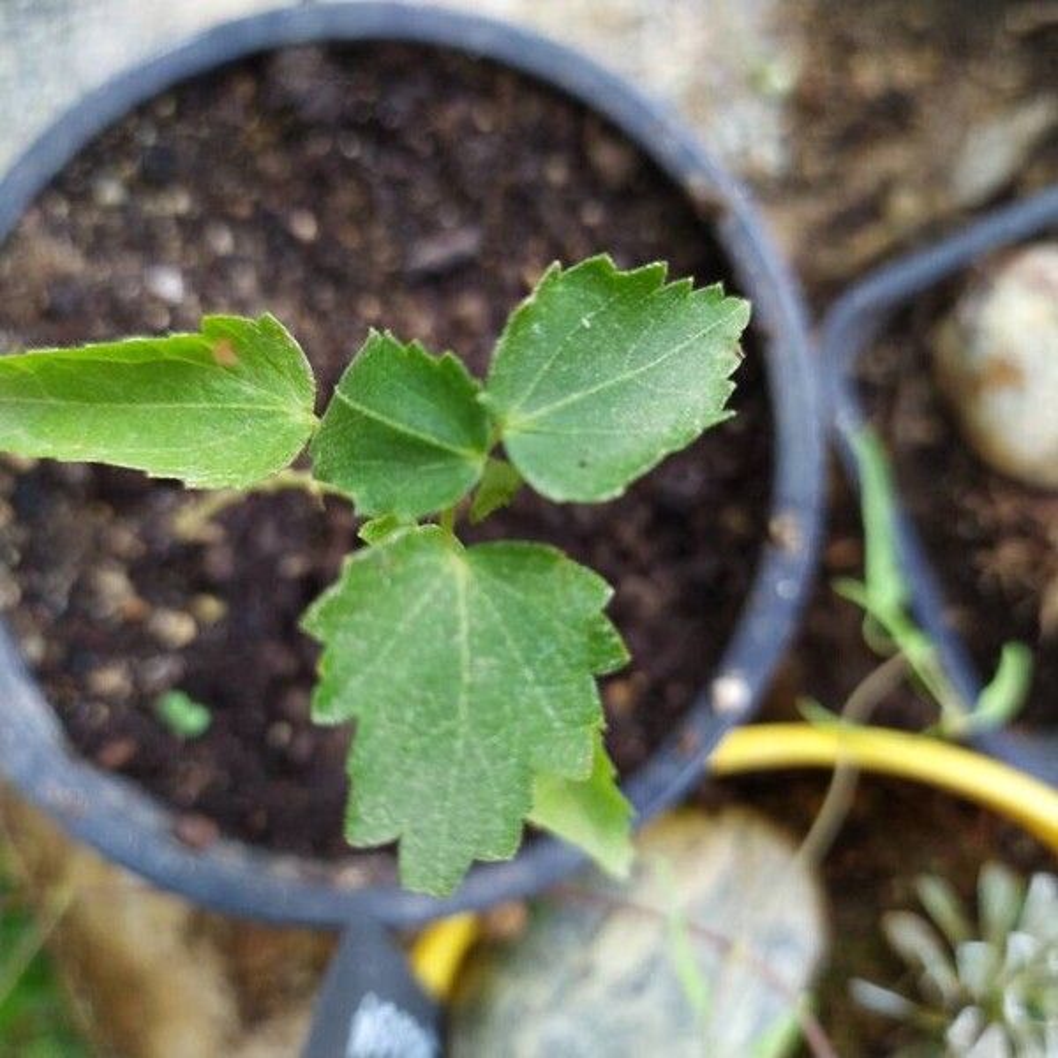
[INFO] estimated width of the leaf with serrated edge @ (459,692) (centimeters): 5.3
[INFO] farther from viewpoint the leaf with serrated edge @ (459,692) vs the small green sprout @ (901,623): small green sprout
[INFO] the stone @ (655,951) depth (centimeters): 45.5
